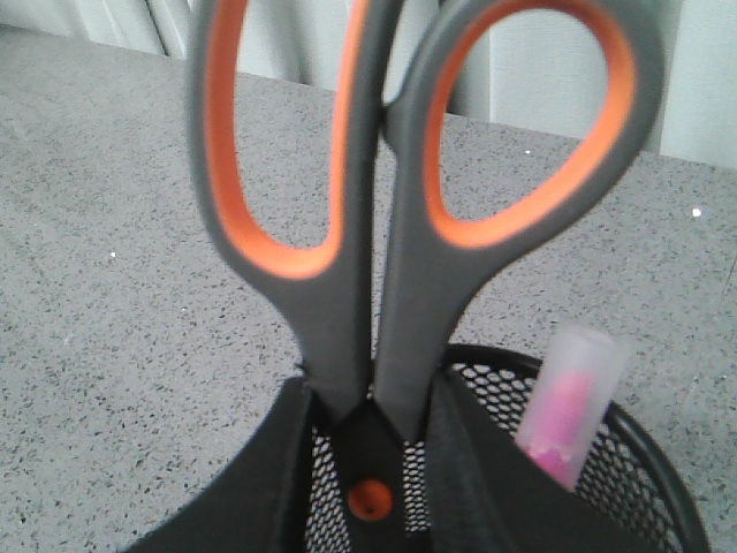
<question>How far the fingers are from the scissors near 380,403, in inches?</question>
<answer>0.5</answer>
